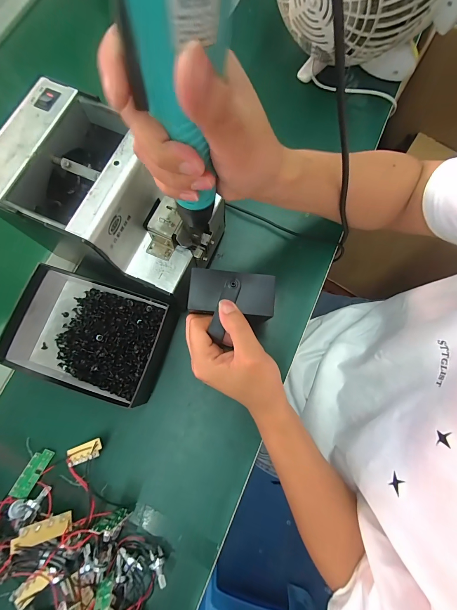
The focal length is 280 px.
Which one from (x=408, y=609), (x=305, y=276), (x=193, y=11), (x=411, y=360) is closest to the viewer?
(x=193, y=11)

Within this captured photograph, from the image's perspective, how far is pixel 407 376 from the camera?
1.011 feet

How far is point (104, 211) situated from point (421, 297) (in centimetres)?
36.1

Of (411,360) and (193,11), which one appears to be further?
(411,360)

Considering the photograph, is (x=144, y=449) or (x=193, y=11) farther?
(x=144, y=449)

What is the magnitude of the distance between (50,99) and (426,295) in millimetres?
434

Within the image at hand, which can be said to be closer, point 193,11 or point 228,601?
point 193,11

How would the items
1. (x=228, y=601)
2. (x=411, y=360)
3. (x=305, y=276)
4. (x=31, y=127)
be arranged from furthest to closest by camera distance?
(x=228, y=601) > (x=305, y=276) > (x=411, y=360) > (x=31, y=127)

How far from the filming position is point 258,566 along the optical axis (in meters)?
0.897

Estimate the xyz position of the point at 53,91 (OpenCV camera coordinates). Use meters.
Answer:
(-0.153, -0.187, 0.244)

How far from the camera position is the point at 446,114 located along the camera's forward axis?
0.670m

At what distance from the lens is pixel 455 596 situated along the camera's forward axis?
0.167 meters

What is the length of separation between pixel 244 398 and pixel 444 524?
6.38 inches

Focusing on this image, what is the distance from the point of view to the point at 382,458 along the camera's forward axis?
280 millimetres

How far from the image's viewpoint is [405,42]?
1.232 feet

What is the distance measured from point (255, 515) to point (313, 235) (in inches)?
42.47

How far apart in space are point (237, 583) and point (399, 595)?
0.901m

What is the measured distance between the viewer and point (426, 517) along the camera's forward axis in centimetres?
20.6

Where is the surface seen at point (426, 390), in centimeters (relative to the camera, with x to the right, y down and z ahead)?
(19.8, 8.5, 28.0)

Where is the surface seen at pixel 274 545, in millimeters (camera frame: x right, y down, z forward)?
(157, 828, 965)

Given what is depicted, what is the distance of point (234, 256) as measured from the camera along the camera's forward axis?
0.369 meters

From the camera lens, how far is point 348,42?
34.7cm

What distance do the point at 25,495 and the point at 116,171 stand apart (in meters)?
0.334
